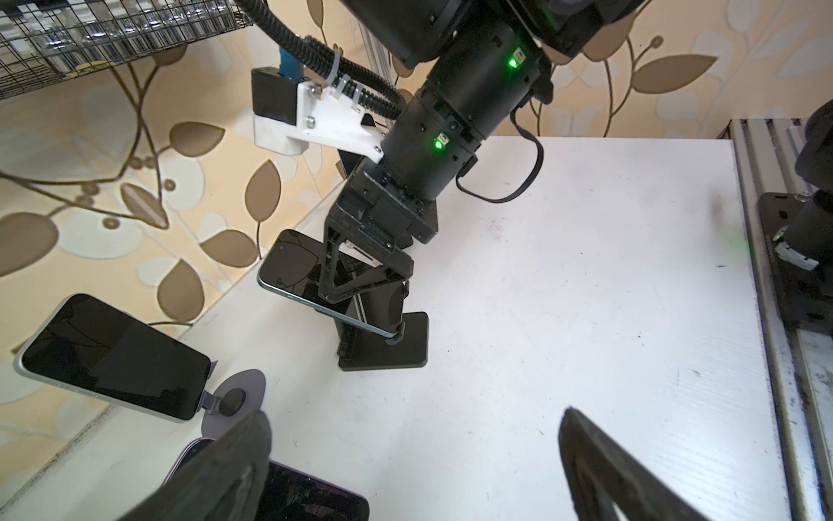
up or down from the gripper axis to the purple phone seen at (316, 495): Down.
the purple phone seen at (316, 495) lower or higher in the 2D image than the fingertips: Lower.
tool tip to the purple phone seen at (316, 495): 184 millimetres.
